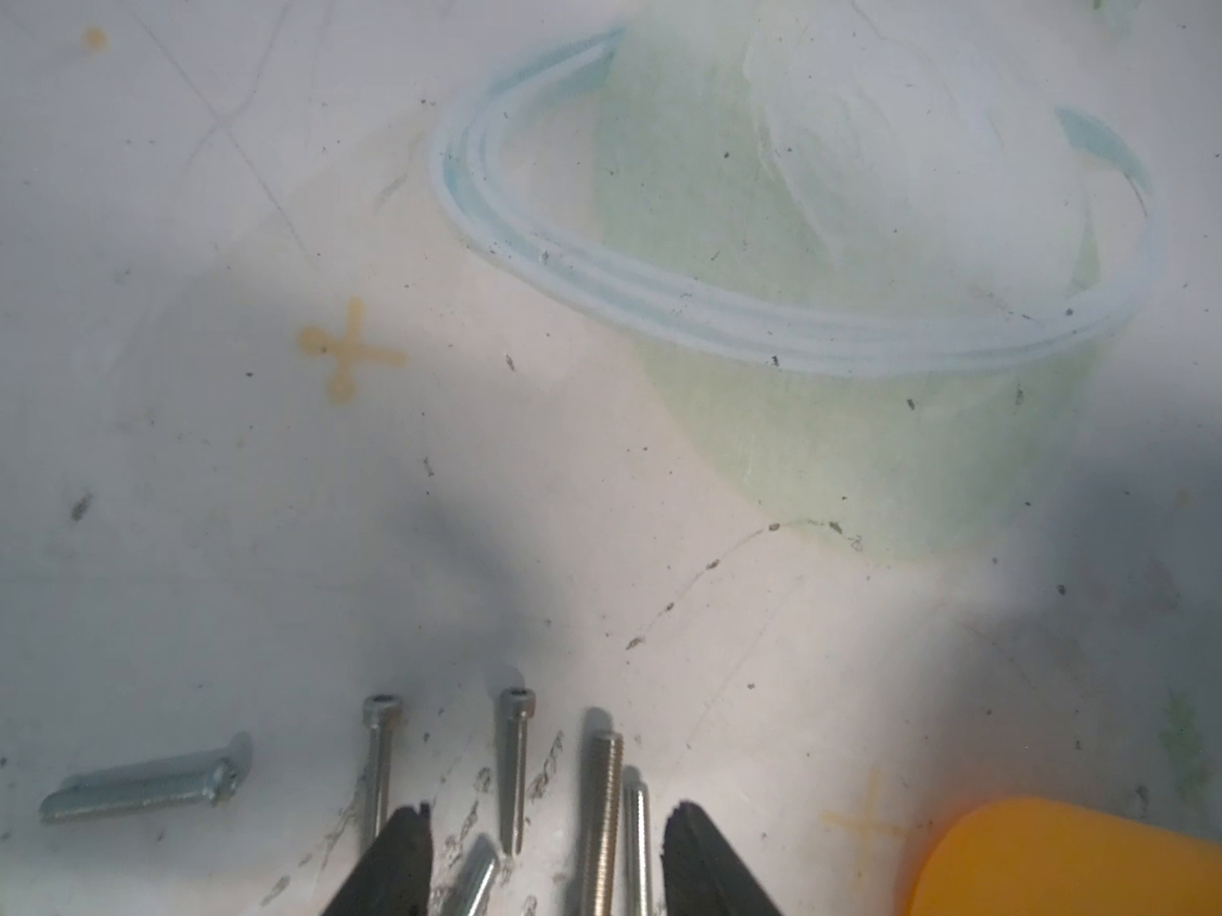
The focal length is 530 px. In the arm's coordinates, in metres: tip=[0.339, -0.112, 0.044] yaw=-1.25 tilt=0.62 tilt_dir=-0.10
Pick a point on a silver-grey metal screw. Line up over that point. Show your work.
Silver-grey metal screw: at (518, 699)
Going straight down, the gripper lands at: (506, 748)
Offset right in the picture ≈ 0.003 m
Offset up in the picture ≈ 0.011 m
Picture right, in the arm's axes = (cos(yaw), sin(yaw)) = (cos(-1.25), sin(-1.25)) = (0.315, -0.949)
Picture up, in the arm's axes = (-sin(yaw), cos(yaw)) = (0.949, 0.315)
Move = offset right · picture right + offset up · picture up = 0.003 · (0.315, -0.949) + 0.011 · (0.949, 0.315) = (0.011, 0.001) m
New position = tip + move = (0.339, -0.112) + (0.011, 0.001) = (0.350, -0.111) m
Distance to move = √(0.011² + 0.001²) = 0.011 m
Lined up to begin with (within 0.02 m)? 0.011 < 0.02, so yes
